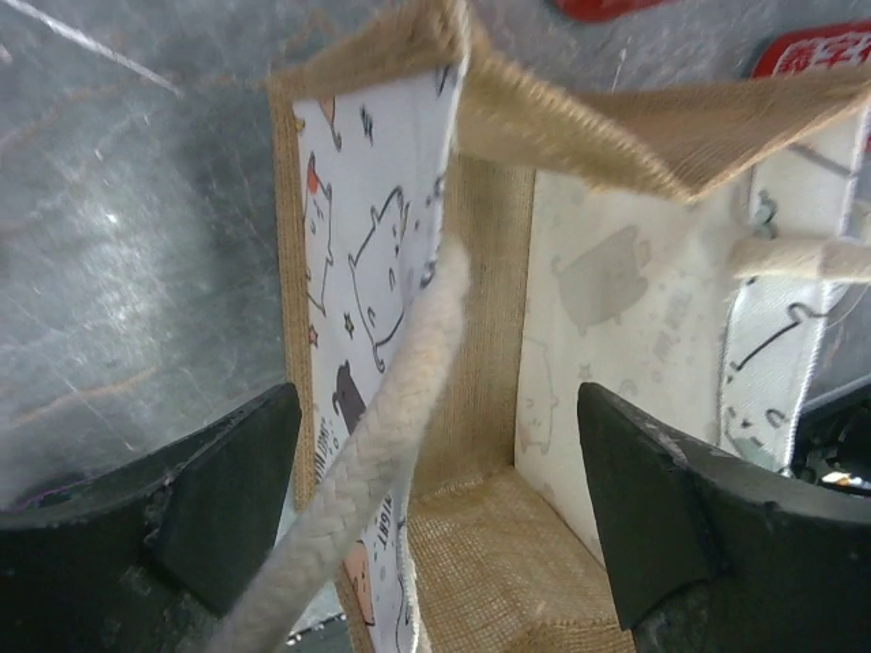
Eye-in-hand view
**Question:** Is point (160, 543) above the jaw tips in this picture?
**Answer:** No.

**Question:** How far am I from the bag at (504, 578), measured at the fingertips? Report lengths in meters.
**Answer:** 0.113 m.

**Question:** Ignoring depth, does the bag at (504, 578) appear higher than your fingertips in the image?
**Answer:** No.

